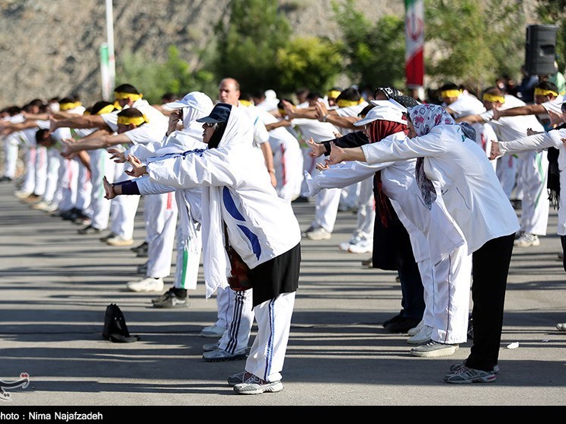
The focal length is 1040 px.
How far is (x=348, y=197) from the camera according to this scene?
19.8 metres

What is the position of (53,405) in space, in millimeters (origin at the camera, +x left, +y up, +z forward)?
(1493, -1260, 6797)

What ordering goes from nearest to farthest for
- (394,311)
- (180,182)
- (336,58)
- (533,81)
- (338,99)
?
(180,182), (394,311), (338,99), (533,81), (336,58)

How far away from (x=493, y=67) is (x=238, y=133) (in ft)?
94.7

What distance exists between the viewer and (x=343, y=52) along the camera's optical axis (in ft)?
140

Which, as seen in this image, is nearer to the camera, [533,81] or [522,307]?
[522,307]

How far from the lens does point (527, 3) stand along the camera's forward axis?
121 feet

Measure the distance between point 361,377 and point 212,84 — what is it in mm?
44152

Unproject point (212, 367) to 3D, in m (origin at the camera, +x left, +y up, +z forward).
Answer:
(0.54, -1.19, 7.97)

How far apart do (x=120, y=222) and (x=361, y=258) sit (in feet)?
12.3

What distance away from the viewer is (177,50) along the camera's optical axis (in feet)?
182

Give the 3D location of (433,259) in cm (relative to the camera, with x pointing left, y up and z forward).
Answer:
(-116, -36, 799)

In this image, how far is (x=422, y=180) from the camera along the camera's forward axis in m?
7.50

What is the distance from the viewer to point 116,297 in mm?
11444

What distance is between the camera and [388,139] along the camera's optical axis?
7.15 metres

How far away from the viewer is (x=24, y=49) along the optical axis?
2308 inches

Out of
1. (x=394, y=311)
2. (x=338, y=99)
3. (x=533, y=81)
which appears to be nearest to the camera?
(x=394, y=311)

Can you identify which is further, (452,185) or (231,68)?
(231,68)

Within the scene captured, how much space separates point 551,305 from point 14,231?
11792 mm

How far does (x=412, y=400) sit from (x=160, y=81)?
150ft

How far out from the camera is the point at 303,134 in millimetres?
15725

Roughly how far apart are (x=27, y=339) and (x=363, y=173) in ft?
11.4
